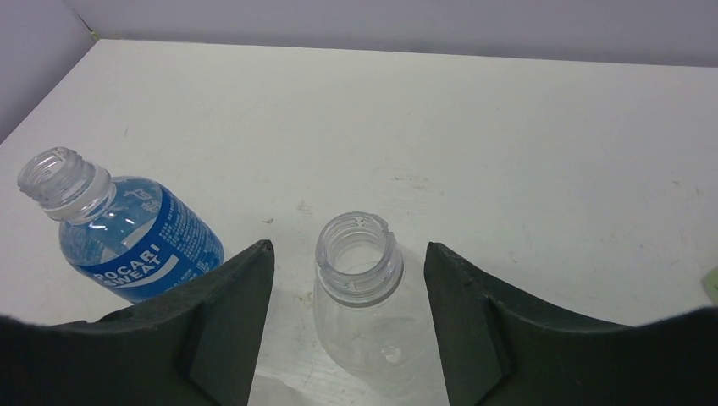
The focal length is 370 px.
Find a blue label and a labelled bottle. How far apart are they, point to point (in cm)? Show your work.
Blue label: pixel (178, 251), depth ≈ 20.6 cm
Labelled bottle: pixel (138, 243), depth ≈ 18.5 cm
Gap across the image ≈ 1.2 cm
Depth gap = 20.6 - 18.5 = 2.1 cm
Total distance = √(gap across the image² + depth gap²) = √(1.2² + 2.1²) = 2.4 cm
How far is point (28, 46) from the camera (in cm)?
53.9
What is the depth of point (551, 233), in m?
0.328
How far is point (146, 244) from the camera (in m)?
0.188
